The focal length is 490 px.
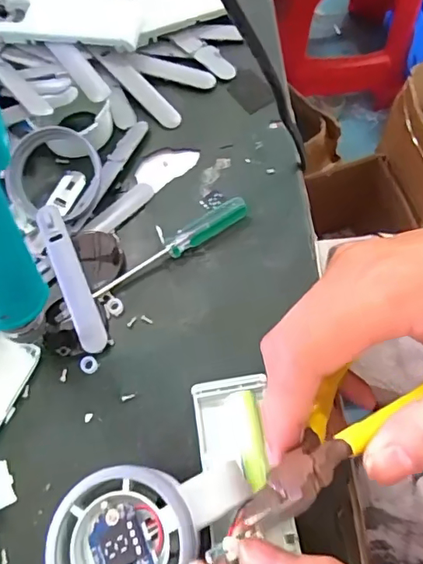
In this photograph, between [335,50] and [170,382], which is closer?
[170,382]

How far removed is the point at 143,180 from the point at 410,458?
22.2 centimetres

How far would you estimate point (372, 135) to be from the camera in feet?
4.214

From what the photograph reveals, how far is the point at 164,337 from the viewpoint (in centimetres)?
28.1

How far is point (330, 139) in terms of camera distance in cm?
88.9

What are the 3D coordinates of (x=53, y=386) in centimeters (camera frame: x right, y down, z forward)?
(-8.8, 5.7, 27.3)

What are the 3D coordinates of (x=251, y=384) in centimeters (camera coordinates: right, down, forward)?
(2.0, 5.3, 25.9)

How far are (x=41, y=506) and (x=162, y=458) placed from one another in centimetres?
6.5

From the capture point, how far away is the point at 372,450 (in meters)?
0.188

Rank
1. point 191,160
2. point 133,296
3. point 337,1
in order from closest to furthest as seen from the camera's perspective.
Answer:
point 133,296 → point 191,160 → point 337,1

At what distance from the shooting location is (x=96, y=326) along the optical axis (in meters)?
0.283

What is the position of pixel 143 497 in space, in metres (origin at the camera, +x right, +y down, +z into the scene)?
(-0.028, 0.089, 0.208)

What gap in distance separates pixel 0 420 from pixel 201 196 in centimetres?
17.4

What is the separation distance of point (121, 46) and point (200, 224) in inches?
5.57

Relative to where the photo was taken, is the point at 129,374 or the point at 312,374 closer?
the point at 312,374

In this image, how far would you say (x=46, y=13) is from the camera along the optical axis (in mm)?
336

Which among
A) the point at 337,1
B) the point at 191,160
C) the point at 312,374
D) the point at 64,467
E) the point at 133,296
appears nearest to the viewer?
the point at 312,374

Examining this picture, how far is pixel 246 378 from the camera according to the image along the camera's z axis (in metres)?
0.261

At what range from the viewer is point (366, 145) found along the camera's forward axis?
4.270 ft

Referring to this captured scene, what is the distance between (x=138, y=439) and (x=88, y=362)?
50 millimetres

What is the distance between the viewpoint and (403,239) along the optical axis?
0.715ft

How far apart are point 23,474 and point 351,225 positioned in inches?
26.06

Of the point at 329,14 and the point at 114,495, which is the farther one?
the point at 329,14
